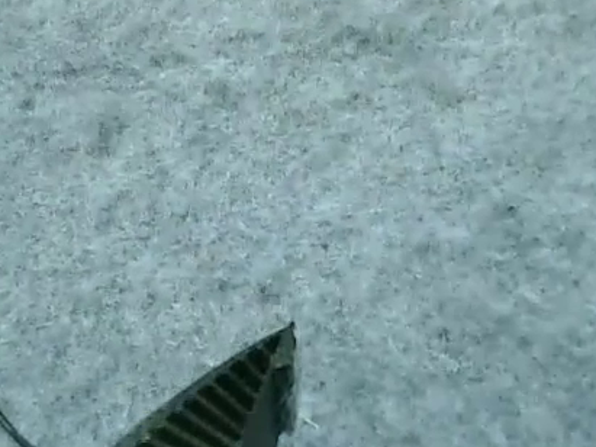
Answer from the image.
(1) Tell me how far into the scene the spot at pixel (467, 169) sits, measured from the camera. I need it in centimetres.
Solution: 14.8 cm.
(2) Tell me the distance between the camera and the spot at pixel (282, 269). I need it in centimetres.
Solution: 15.5 cm.
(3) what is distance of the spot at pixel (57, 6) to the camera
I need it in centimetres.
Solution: 20.6 cm.
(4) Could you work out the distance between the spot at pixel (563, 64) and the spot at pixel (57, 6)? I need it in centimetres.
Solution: 14.8 cm.
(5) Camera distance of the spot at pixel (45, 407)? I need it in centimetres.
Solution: 16.5 cm.
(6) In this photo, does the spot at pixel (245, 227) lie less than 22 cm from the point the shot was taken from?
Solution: Yes.
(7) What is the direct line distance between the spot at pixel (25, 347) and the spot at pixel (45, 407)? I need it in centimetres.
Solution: 1.7 cm.
